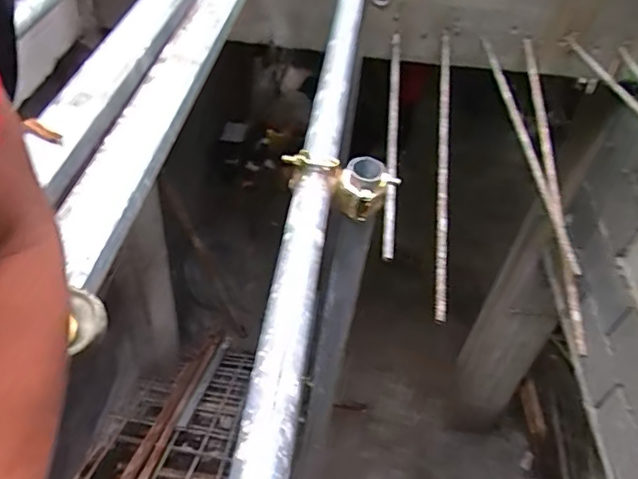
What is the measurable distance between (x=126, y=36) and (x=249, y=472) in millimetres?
1592

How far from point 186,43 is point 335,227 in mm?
513

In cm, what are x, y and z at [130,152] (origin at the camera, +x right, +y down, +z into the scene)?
(-27.3, -12.6, 79.9)

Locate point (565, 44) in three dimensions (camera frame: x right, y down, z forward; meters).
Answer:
(1.044, -0.829, 2.408)

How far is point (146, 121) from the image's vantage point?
0.890 meters

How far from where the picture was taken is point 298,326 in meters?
0.578

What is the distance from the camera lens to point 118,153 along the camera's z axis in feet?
2.597

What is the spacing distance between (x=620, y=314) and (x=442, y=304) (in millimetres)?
1470

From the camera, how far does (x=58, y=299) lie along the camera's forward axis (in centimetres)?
29.4

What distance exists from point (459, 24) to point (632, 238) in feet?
3.753

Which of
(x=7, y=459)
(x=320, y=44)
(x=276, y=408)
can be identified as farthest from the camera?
(x=320, y=44)

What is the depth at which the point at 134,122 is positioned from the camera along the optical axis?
2.848 ft

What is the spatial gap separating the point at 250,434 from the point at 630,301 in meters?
2.263

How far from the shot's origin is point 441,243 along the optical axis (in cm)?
142.3

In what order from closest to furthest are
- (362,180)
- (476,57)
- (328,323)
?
(362,180) < (328,323) < (476,57)

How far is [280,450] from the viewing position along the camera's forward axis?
0.489 meters

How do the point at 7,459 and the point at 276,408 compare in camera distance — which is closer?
the point at 7,459

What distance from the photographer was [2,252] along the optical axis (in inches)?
10.53

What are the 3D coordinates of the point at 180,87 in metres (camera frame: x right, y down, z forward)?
(-0.252, -0.276, 1.005)

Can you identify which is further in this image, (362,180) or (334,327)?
(334,327)

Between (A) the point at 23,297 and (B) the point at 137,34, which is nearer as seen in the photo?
(A) the point at 23,297

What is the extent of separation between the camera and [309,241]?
0.665m

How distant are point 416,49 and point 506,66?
16.38 inches
